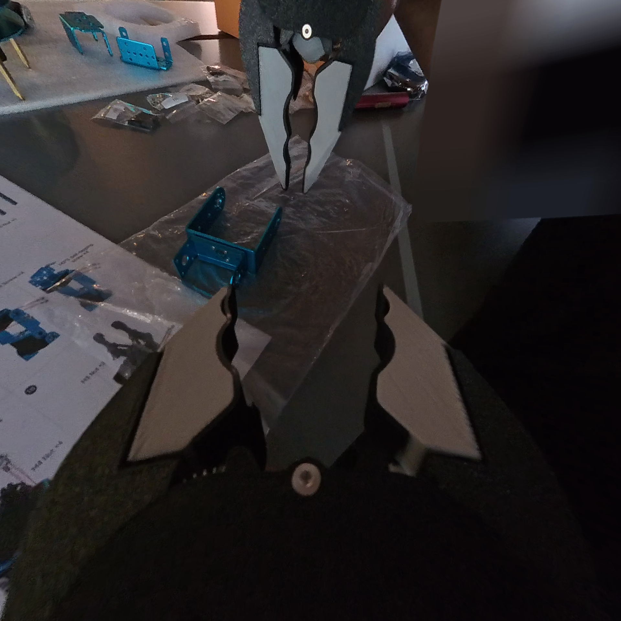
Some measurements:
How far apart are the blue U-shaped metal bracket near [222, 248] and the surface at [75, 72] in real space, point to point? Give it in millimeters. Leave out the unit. 332
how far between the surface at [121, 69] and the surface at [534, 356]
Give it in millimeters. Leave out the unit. 533
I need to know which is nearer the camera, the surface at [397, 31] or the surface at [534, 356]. surface at [534, 356]
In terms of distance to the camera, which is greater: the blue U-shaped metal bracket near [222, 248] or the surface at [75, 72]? surface at [75, 72]
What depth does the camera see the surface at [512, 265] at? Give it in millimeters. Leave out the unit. 243
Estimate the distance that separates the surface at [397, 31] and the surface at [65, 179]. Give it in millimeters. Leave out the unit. 516
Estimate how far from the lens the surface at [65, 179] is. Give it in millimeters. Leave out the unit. 228
